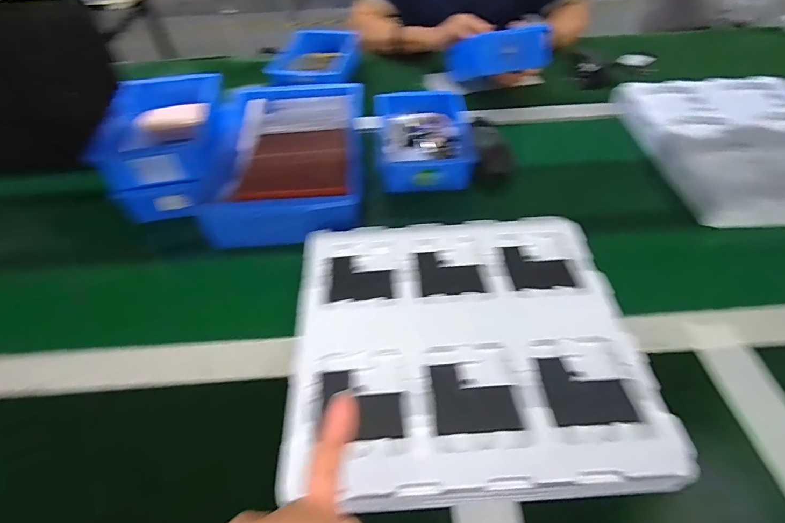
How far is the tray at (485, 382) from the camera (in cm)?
40.6
